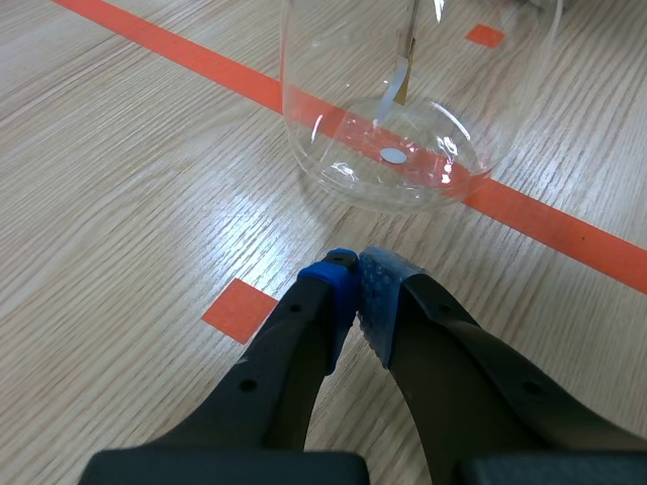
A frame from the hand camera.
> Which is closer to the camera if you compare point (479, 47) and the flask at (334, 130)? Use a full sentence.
Of the flask at (334, 130) and point (479, 47), the one nearer the lens is the flask at (334, 130).
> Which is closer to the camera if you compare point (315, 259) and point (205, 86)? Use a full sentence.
Of point (205, 86) and point (315, 259), the one nearer the lens is point (315, 259).
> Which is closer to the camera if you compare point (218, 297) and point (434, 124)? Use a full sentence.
Of point (434, 124) and point (218, 297), the one nearer the lens is point (218, 297).
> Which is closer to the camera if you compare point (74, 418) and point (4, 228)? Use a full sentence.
Of point (4, 228) and point (74, 418), the one nearer the lens is point (74, 418).
